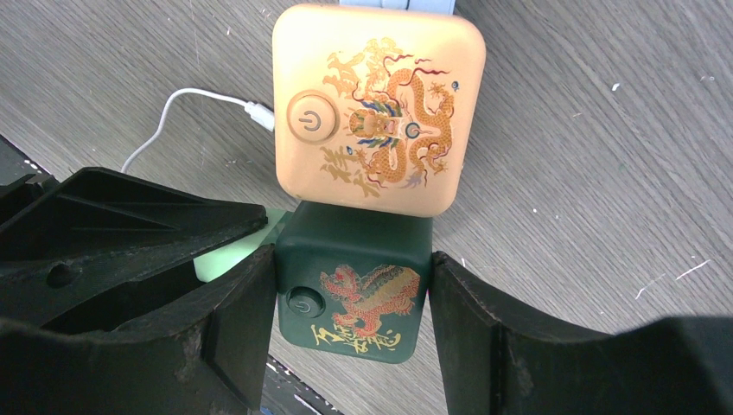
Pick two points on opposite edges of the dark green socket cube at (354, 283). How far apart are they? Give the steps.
Physical size ≈ 5.4 cm
Opposite edges: (276, 272), (424, 293)
Size in the image = sqrt((424 - 276)^2 + (293 - 272)^2) = 149 px
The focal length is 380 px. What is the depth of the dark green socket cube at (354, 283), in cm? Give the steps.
Distance from the camera = focal length * physical size / size in the image = 380 * 5.4 / 149 = 13.8 cm
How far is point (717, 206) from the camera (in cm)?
17.4
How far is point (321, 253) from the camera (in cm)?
12.8
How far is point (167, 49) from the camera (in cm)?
19.8
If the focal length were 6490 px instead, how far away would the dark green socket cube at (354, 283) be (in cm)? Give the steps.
Distance from the camera = focal length * physical size / size in the image = 6490 * 5.4 / 149 = 235.2 cm
